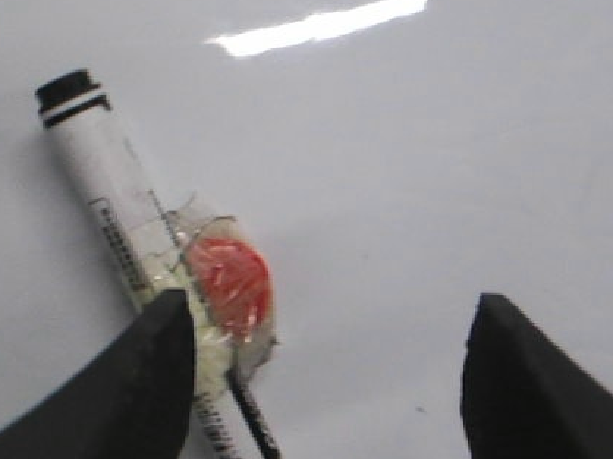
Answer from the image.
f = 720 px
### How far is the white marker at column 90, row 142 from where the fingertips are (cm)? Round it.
8 centimetres, roughly.

